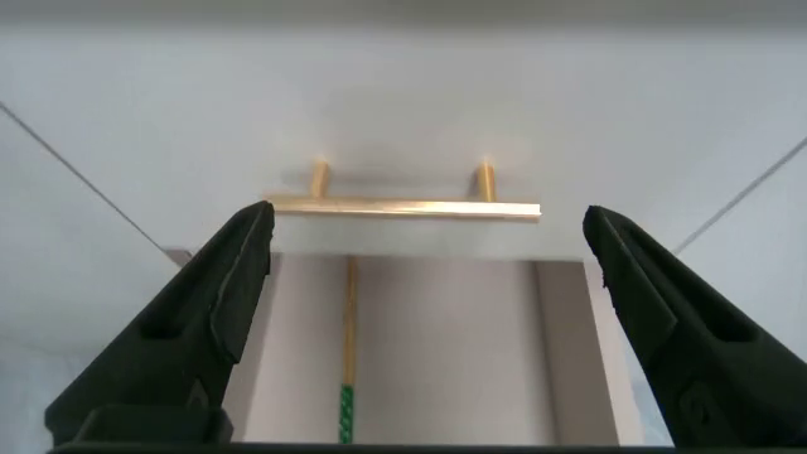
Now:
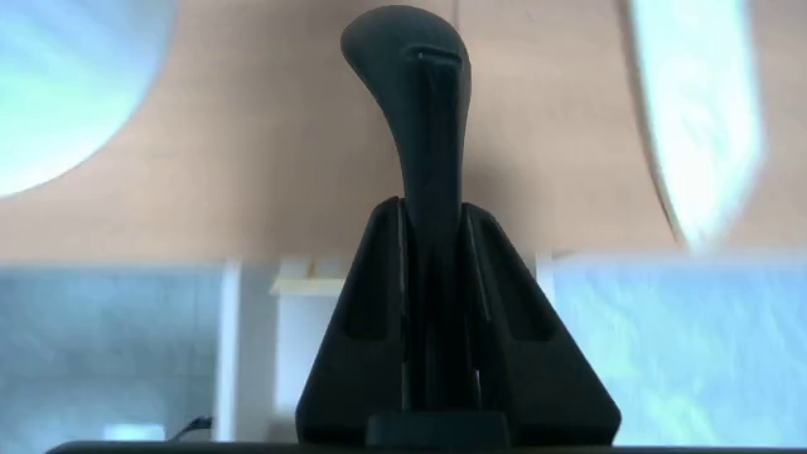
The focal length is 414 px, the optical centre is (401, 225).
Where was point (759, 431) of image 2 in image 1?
out of view
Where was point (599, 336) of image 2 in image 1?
out of view
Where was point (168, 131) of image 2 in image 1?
out of view
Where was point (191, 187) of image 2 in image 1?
out of view
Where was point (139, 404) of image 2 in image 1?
out of view
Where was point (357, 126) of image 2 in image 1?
out of view
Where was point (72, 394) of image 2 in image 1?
out of view
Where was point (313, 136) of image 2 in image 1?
out of view
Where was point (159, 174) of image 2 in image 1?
out of view
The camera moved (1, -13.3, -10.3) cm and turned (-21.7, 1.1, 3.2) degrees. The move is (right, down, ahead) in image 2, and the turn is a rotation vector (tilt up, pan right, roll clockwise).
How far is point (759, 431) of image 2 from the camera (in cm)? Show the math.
In image 1: out of view, so can't triangulate
Estimated depth ≈ 91.8 cm
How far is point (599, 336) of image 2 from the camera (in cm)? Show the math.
In image 1: out of view, so can't triangulate
Estimated depth ≈ 94.0 cm
